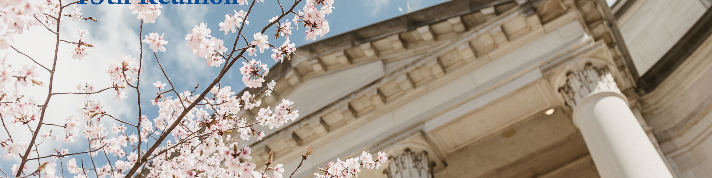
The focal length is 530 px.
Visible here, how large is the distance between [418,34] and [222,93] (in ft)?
32.4

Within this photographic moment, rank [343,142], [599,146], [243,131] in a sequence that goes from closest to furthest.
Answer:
[243,131] → [599,146] → [343,142]

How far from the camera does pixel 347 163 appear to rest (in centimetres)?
796

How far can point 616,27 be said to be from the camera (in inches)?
645

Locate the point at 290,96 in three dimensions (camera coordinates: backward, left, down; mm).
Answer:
(-19766, 2450, 263)

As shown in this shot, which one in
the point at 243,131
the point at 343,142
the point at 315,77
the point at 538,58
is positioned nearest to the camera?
the point at 243,131

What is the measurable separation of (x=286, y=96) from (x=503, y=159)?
323 inches

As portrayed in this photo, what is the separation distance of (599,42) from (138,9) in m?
10.6

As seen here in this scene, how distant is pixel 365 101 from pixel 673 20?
13.0 m

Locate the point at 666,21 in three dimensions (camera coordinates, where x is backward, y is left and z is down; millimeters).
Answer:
(-20406, -12043, -2607)

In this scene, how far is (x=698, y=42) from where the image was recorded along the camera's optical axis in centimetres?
1557

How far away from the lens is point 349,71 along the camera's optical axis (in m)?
18.6

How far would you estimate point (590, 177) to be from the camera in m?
16.3

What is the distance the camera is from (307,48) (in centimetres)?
1912

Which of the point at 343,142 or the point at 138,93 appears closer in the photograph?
the point at 138,93

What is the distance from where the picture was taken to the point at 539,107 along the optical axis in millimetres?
13812

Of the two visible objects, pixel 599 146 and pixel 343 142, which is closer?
pixel 599 146

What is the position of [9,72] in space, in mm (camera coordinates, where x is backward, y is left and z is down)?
(-4973, 3275, -156)

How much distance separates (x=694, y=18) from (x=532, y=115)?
968 centimetres

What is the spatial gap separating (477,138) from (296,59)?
772cm

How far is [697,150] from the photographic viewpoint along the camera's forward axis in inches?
565

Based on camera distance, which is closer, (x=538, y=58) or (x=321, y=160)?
(x=538, y=58)

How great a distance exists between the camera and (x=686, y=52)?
15859mm
